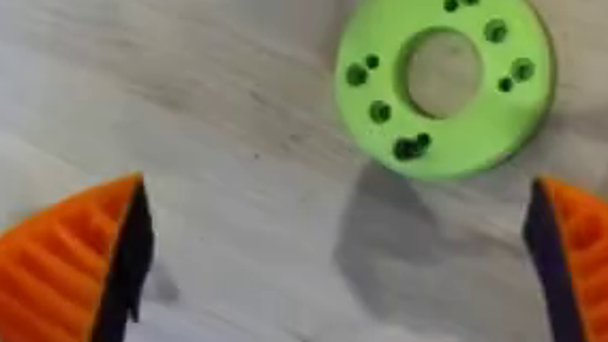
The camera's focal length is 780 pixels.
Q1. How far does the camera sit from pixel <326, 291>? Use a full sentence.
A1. Pixel <326, 291> lies at roughly 36.1 centimetres from the camera.

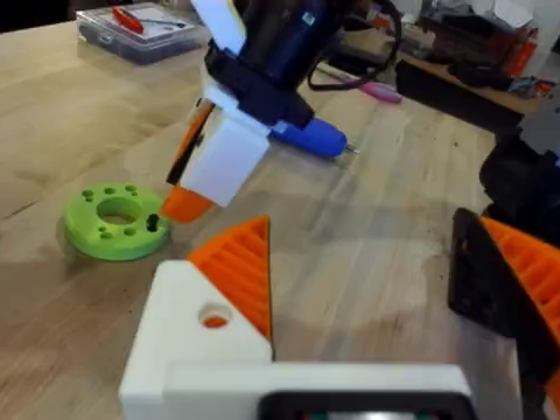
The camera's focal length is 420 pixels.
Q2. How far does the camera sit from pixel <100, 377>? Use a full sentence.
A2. Pixel <100, 377> lies at roughly 27.4 centimetres from the camera.

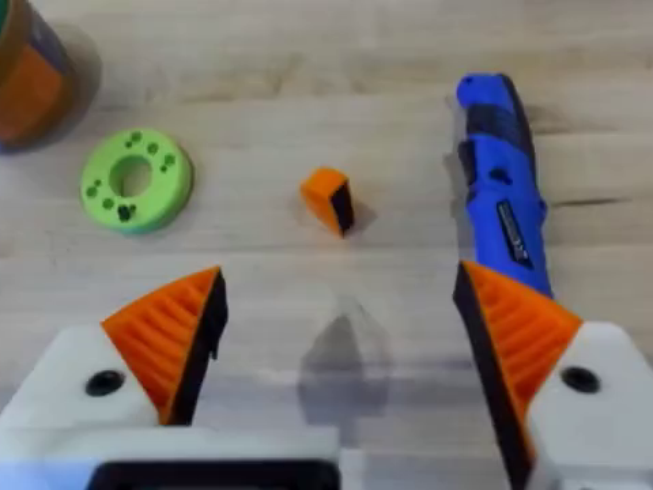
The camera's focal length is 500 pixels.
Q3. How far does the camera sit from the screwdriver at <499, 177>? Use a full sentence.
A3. The screwdriver at <499, 177> lies at roughly 35.5 centimetres from the camera.

